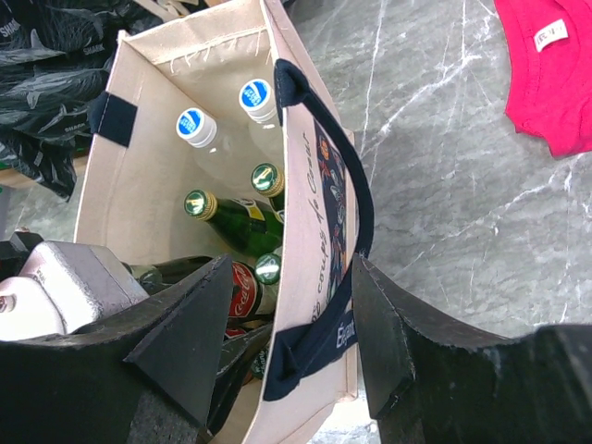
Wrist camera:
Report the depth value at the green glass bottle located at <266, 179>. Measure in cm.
around 31.1 centimetres
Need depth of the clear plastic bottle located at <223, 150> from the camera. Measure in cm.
around 36.4 centimetres
